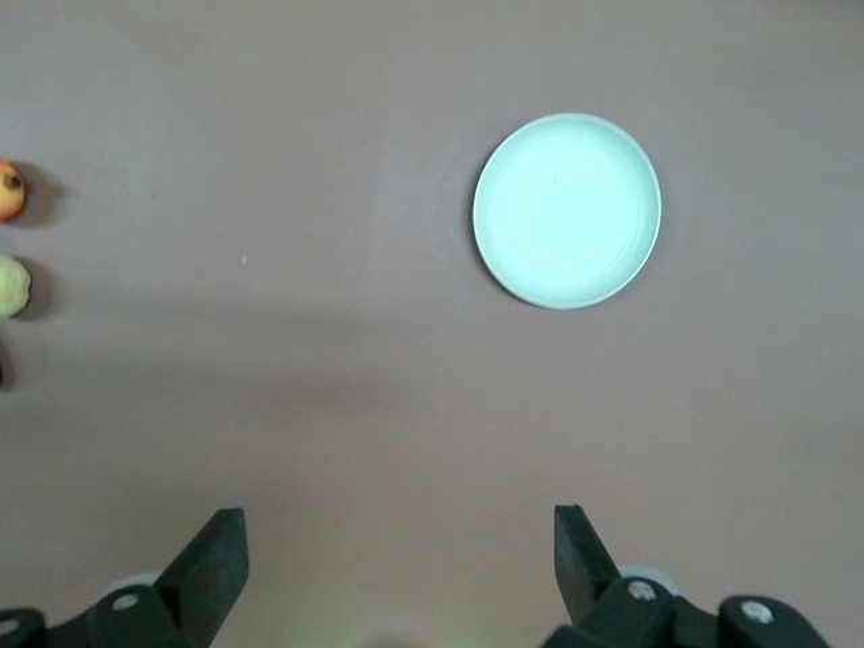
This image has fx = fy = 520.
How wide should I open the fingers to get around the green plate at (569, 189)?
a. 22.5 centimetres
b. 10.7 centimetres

a

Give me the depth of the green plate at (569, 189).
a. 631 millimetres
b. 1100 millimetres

a

